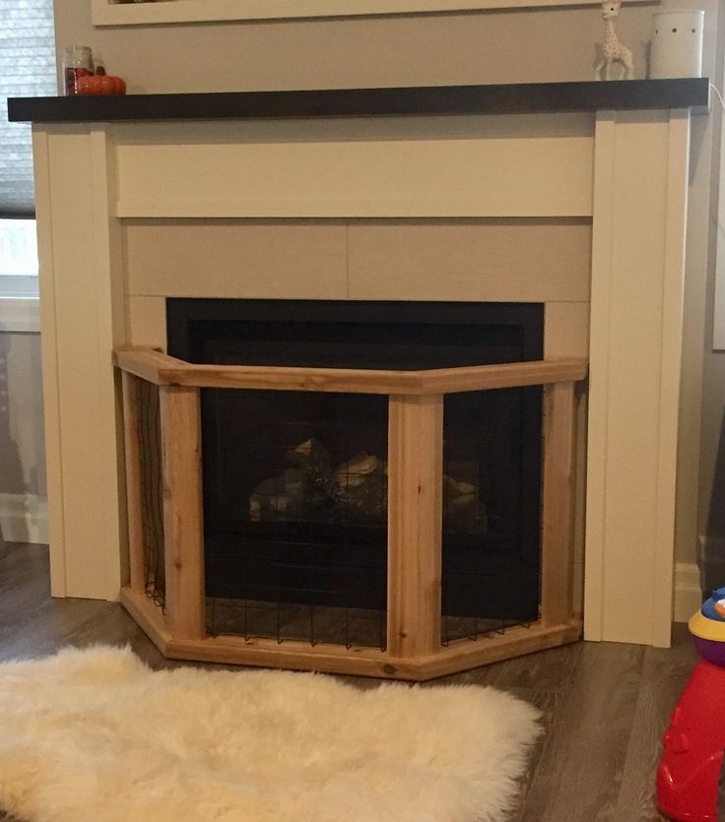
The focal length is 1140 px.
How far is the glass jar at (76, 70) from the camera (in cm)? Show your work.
Opposite edges: (75, 46), (75, 94)
Actual span ≈ 11.9 cm
Apparent span = 94 - 46 = 48 px
Distance = focal length · actual span / apparent span = 1140 · 11.9 / 48 = 282.6 cm
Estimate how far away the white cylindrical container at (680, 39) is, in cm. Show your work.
Opposite edges: (676, 8), (676, 79)
Actual span ≈ 15.2 cm
Apparent span = 79 - 8 = 71 px
Distance = focal length · actual span / apparent span = 1140 · 15.2 / 71 = 244.1 cm
